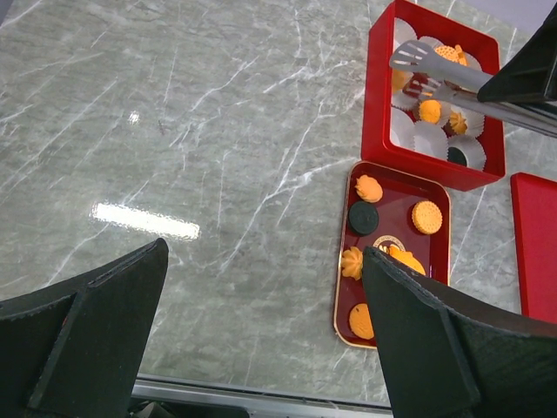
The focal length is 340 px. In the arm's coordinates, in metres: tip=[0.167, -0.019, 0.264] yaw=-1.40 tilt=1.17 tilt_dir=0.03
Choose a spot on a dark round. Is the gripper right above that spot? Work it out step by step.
Dark round: pixel (362, 213)
Spot straight below the gripper: (200, 281)
Error right in the image ≈ 0.201 m
Error up in the image ≈ 0.093 m
Image right, in the arm's axes = (cos(yaw), sin(yaw)) = (cos(-1.40), sin(-1.40)) = (0.170, -0.985)
Image up, in the arm's axes = (-sin(yaw), cos(yaw)) = (0.985, 0.170)
Move = error right × image right + error up × image up = 0.201 × (0.170, -0.985) + 0.093 × (0.985, 0.170) = (0.126, -0.182) m
New position = tip + move = (0.167, -0.019) + (0.126, -0.182) = (0.293, -0.201) m
Length of the move = √(0.126² + (-0.182)²) = 0.221 m
Lined up (within 0.02 m)? 0.221 ≥ 0.02, so no
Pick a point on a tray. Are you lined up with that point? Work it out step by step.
Tray: pixel (405, 189)
Spot straight below the gripper: (200, 281)
Error right in the image ≈ 0.282 m
Error up in the image ≈ 0.140 m
Image right, in the arm's axes = (cos(yaw), sin(yaw)) = (cos(-1.40), sin(-1.40)) = (0.170, -0.985)
Image up, in the arm's axes = (-sin(yaw), cos(yaw)) = (0.985, 0.170)
Move = error right × image right + error up × image up = 0.282 × (0.170, -0.985) + 0.140 × (0.985, 0.170) = (0.186, -0.254) m
New position = tip + move = (0.167, -0.019) + (0.186, -0.254) = (0.353, -0.273) m
Length of the move = √(0.186² + (-0.254)²) = 0.315 m
Lined up (within 0.02 m)? 0.315 ≥ 0.02, so no
